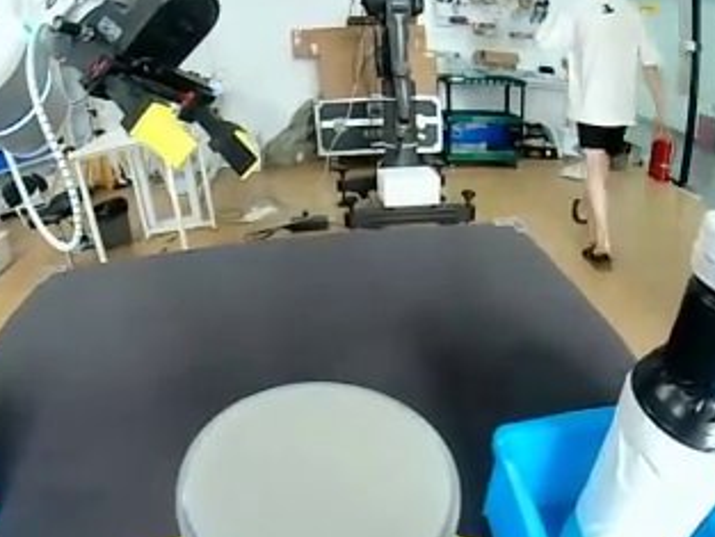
Can you tell if the spot at x=76, y=341 is more than 100 cm away from the camera?
1. Yes 2. No
2. No

Tell me by how much the spot at x=5, y=531 is farther from the camera than the spot at x=362, y=478.
1. 10.9 cm 2. 26.5 cm 3. 17.0 cm
3. 17.0 cm

What margin of depth does the spot at x=494, y=195 have over the spot at x=697, y=371?
1. 2209.5 cm 2. 1129.3 cm 3. 295.0 cm 4. 577.2 cm
3. 295.0 cm

What distance is the spot at x=549, y=165 from the camera at?
1. 87.7 cm 2. 379.7 cm 3. 182.5 cm 4. 42.2 cm
2. 379.7 cm

Need depth of the spot at x=462, y=140 from the camera.
1. 183.0 cm 2. 776.9 cm 3. 88.8 cm 4. 377.1 cm
4. 377.1 cm

Q: distance between the spot at x=362, y=478 and the spot at x=5, y=531?
1. 127.3 cm 2. 64.9 cm 3. 33.1 cm
3. 33.1 cm

How far is the spot at x=494, y=195 from the spot at x=462, y=140?
1. 88.3 cm 2. 55.4 cm 3. 34.7 cm
1. 88.3 cm

